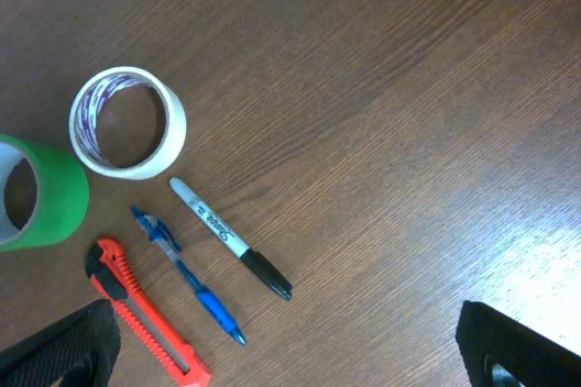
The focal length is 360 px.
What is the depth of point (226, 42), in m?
0.31
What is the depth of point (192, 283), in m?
0.29
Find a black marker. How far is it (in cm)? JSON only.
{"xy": [251, 256], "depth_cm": 28.4}
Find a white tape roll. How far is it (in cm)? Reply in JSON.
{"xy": [116, 78], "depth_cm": 29.4}
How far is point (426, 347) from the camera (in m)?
0.28
